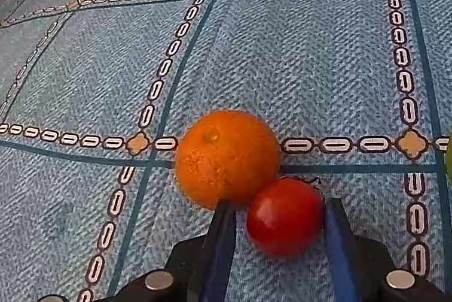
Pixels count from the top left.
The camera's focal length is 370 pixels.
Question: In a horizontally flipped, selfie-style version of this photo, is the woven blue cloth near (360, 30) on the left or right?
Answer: left

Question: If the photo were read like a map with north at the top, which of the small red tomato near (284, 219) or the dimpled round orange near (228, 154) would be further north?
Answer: the dimpled round orange

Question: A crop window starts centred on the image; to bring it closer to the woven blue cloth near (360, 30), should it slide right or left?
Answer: right

